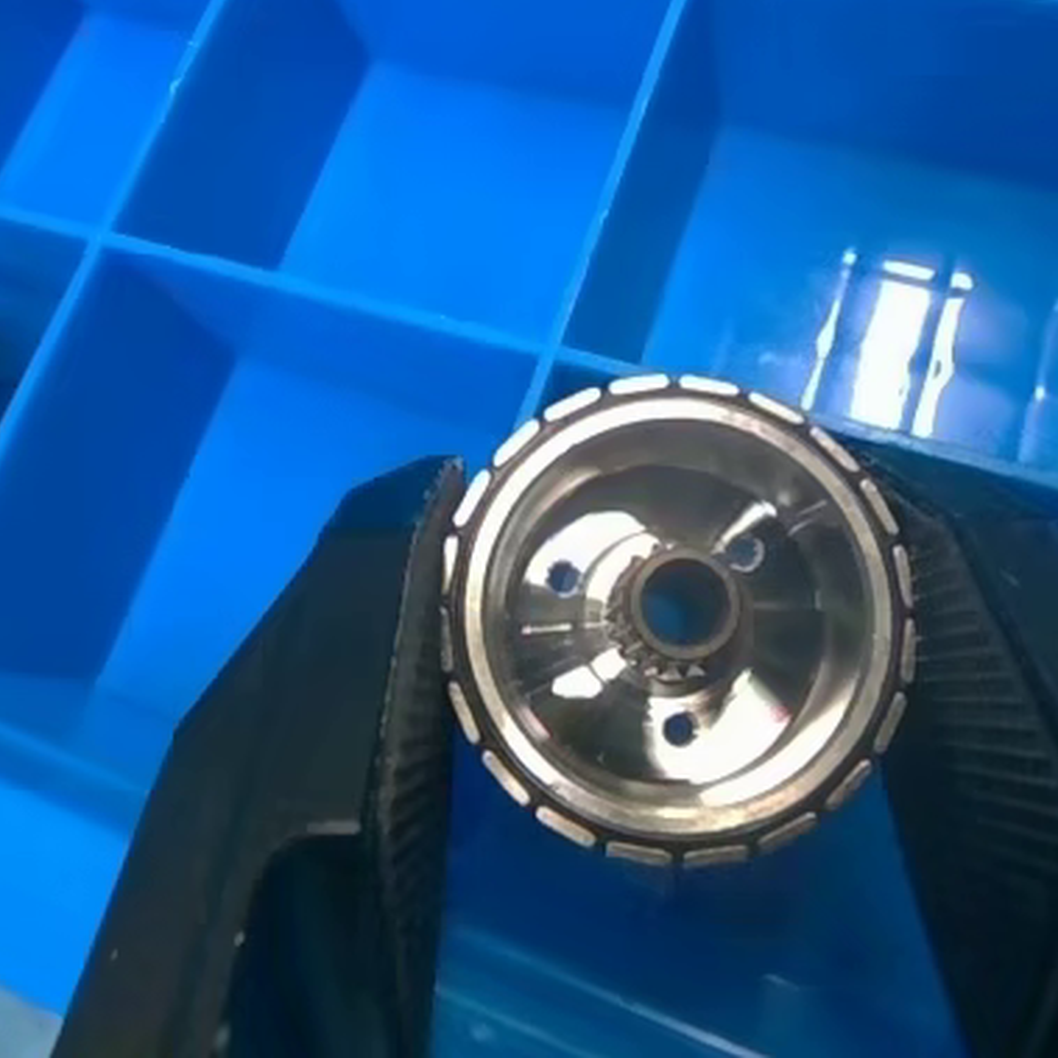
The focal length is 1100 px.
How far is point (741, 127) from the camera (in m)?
0.149
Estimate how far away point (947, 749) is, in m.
0.079
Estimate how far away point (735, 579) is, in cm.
8.8
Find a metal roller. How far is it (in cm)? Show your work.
Position in the image: (682, 632)
Opposite edges: (679, 381), (679, 863)
Size in pixels = 863 - 381 = 482 px
True size ≈ 3.8 cm
Depth = focal length × true size / size in pixels = 1100 × 3.8 / 482 = 8.7 cm
